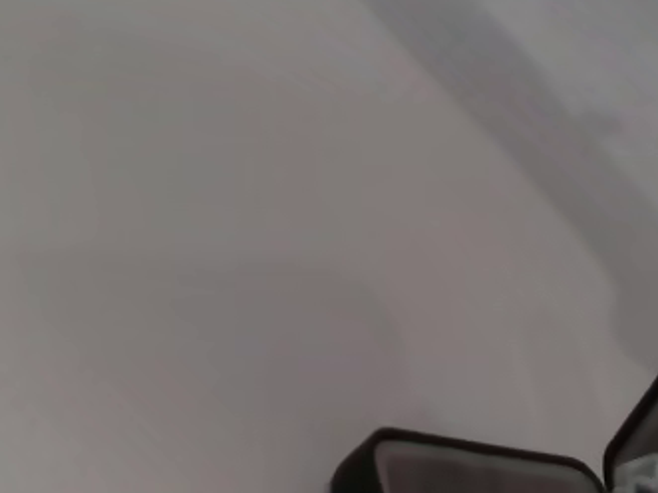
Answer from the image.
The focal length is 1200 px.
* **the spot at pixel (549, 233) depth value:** 34 cm
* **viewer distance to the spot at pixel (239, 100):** 28 cm
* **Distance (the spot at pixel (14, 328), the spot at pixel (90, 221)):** 3 cm
